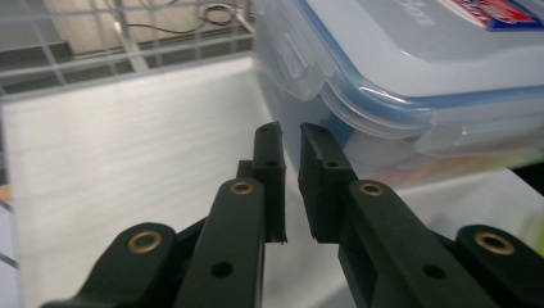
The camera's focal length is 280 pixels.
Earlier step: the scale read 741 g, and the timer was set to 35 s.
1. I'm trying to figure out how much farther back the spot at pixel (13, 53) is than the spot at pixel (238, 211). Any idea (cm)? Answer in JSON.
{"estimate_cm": 116.3}
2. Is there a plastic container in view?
Yes, there is a clear plastic container with a lid.
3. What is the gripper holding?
Nothing.
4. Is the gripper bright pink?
No, the gripper is black.
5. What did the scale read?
741 g
